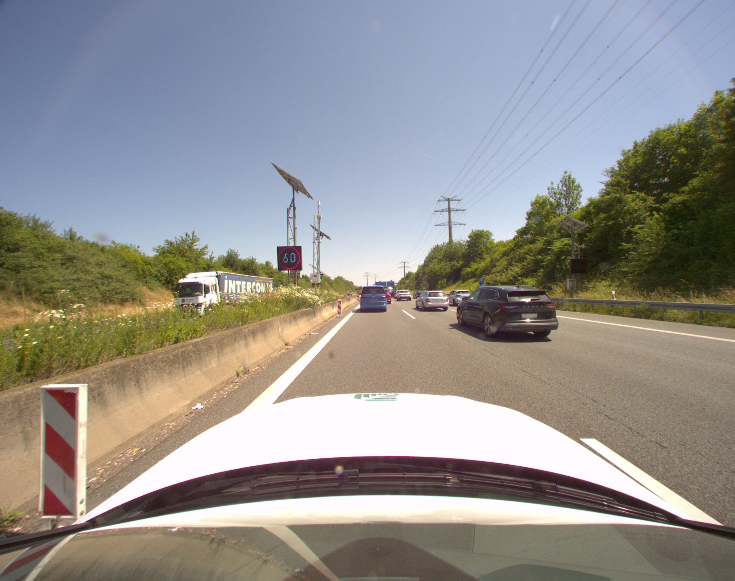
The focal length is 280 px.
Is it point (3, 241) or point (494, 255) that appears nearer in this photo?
point (3, 241)

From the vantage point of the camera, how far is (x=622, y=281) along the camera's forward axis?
1892 cm

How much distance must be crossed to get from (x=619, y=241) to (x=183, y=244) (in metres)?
54.1

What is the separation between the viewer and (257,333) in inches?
244

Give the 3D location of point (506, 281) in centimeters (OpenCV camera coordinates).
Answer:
(1549, -87, 3197)

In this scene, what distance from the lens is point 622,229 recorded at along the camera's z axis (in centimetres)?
2062

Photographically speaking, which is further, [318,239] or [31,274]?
[31,274]

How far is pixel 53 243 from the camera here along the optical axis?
24151 millimetres

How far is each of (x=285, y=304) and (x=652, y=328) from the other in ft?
42.3

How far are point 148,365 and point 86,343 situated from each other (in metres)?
0.63

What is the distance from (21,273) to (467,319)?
33.0 meters

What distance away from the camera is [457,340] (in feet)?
26.3

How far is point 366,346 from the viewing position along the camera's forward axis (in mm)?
7497

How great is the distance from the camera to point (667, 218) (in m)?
18.4

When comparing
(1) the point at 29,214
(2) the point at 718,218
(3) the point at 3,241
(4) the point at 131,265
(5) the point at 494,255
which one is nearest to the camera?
(2) the point at 718,218

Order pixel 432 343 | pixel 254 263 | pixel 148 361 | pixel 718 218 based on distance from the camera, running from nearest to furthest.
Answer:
pixel 148 361 → pixel 432 343 → pixel 718 218 → pixel 254 263

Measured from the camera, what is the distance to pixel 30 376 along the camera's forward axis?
250 centimetres

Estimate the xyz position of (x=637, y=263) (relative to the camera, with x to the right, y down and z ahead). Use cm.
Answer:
(1592, -150, 1655)

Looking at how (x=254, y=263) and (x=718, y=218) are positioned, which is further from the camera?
(x=254, y=263)

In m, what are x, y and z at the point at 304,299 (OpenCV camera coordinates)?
(-2.79, 0.42, 11.24)

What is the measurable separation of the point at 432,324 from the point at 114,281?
32.8 m

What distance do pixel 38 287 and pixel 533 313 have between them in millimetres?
33458

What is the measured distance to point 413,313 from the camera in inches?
708
